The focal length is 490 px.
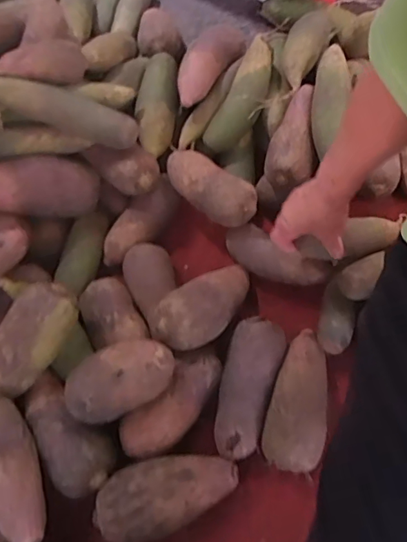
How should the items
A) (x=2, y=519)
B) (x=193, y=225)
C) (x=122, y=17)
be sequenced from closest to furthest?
1. (x=2, y=519)
2. (x=193, y=225)
3. (x=122, y=17)

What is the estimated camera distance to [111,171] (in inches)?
28.55

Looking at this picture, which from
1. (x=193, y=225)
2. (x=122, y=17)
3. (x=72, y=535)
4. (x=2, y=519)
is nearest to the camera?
(x=2, y=519)

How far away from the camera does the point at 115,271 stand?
76.0cm

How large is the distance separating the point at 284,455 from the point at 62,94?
0.556 m

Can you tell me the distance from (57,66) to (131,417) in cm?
48.4

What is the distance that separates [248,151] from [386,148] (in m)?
0.354

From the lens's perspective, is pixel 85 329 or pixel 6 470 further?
pixel 85 329

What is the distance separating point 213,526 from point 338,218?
400mm

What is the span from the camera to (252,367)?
61.1cm

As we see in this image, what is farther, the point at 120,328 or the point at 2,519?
the point at 120,328

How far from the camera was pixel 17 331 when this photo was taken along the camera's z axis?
0.609m

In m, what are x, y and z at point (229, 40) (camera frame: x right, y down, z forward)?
(0.045, -0.378, 0.778)

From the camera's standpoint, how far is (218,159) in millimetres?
763

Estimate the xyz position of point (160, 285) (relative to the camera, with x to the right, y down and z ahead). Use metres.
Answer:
(-0.055, 0.019, 0.704)

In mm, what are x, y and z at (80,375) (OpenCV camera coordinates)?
(-134, 118, 594)

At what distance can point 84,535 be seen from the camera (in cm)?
61.5

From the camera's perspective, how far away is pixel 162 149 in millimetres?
762

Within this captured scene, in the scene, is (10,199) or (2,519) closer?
(2,519)

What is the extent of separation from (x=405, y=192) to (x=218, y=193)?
29.5 centimetres

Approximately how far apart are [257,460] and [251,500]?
0.177 feet

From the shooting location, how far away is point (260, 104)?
0.718 metres

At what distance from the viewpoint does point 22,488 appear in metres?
0.559
